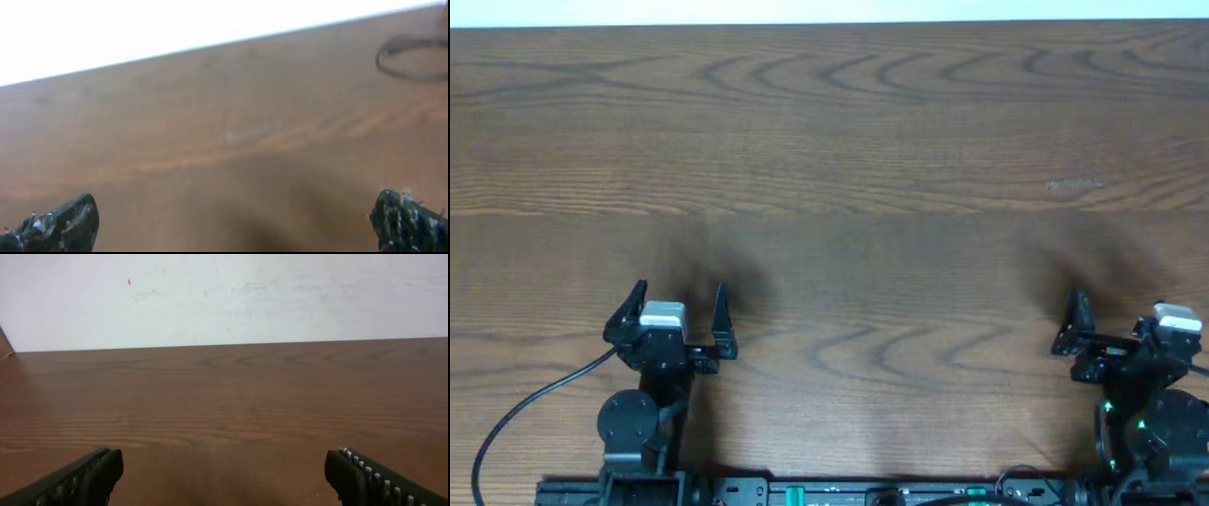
Measured from the camera, the surface at (41, 242) is 7 centimeters away.
Of the surface at (337, 50) and the surface at (121, 47), nearest the camera position is the surface at (337, 50).
The camera is separated from the surface at (143, 188) by 33 centimeters.
distance from the surface at (109, 190) to the surface at (337, 50) is roughly 45 centimeters
In the real scene, the surface at (41, 242) and the surface at (253, 191) are separated by 25 centimeters, point to point.
A string stretched from the surface at (121, 47) to the surface at (282, 158) would measure 44 centimeters.
